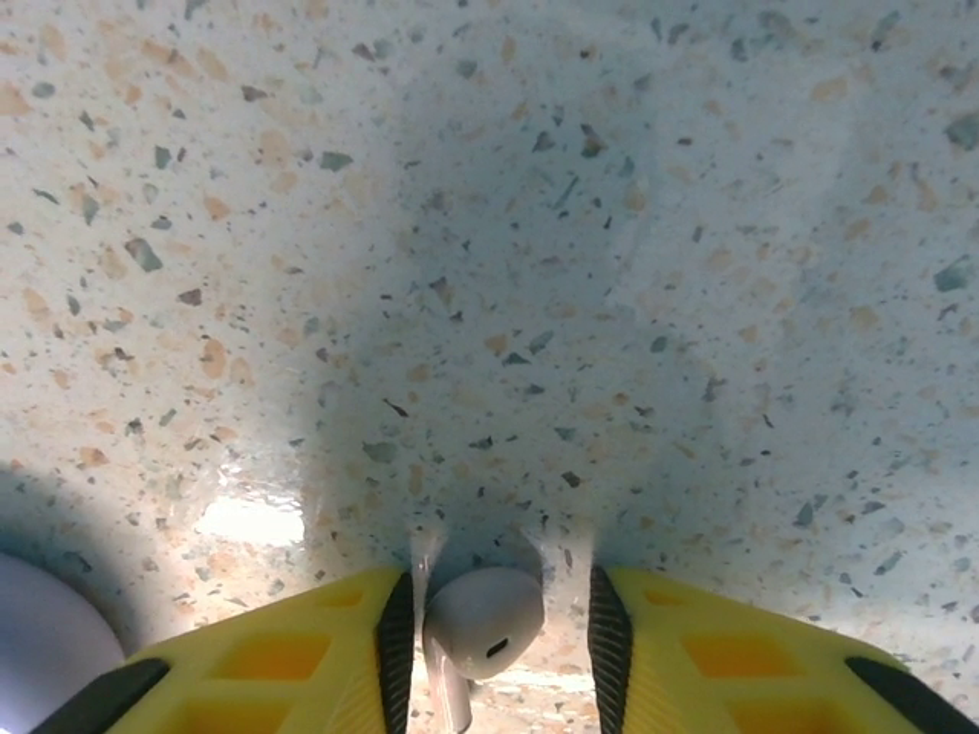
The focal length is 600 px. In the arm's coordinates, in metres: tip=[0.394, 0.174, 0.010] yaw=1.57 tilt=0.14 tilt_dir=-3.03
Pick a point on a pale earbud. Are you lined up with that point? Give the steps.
Pale earbud: at (484, 620)
Going straight down, the gripper lands at: (500, 595)
Error right in the picture ≈ -0.003 m
Error up in the picture ≈ 0.003 m
Picture right, in the arm's axes = (cos(yaw), sin(yaw)) = (cos(1.57), sin(1.57)) = (0.001, 1.000)
Picture up, in the arm's axes = (-sin(yaw), cos(yaw)) = (-1.000, 0.001)
Move = error right × picture right + error up × picture up = -0.003 × (0.001, 1.000) + 0.003 × (-1.000, 0.001) = (-0.003, -0.003) m
Goal = tip + move = (0.394, 0.174) + (-0.003, -0.003) = (0.391, 0.171) m
Distance to move = √((-0.003)² + (-0.003)²) = 0.004 m
Lined up (within 0.02 m)? 0.004 < 0.02, so yes
